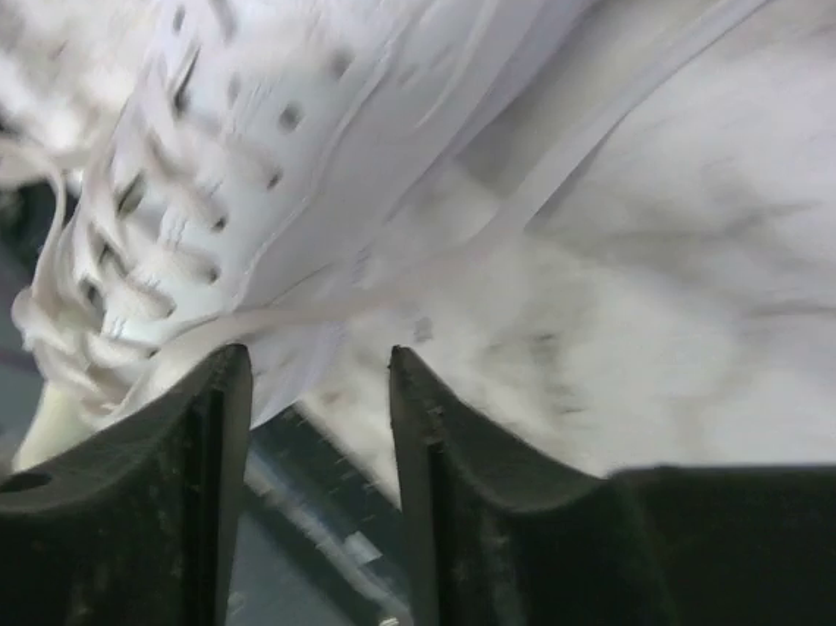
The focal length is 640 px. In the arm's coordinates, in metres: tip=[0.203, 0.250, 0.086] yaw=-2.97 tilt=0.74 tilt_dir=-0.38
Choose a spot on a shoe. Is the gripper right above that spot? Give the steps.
Shoe: at (352, 38)
Going straight down, the gripper lands at: (469, 246)
Error right in the picture ≈ 0.008 m (measured in the arm's xy plane; from this camera angle, the point appears left of the landing spot)
Error up in the picture ≈ 0.071 m
Picture right, in the arm's axes = (cos(yaw), sin(yaw)) = (cos(-2.97), sin(-2.97)) = (-0.985, -0.171)
Picture up, in the arm's axes = (-sin(yaw), cos(yaw)) = (0.171, -0.985)
Move = error right × picture right + error up × picture up = 0.008 × (-0.985, -0.171) + 0.071 × (0.171, -0.985) = (0.004, -0.071) m
New position = tip + move = (0.203, 0.250) + (0.004, -0.071) = (0.207, 0.179) m
Length of the move = √(0.004² + (-0.071)²) = 0.071 m
Lined up (within 0.02 m)? 0.071 ≥ 0.02, so no
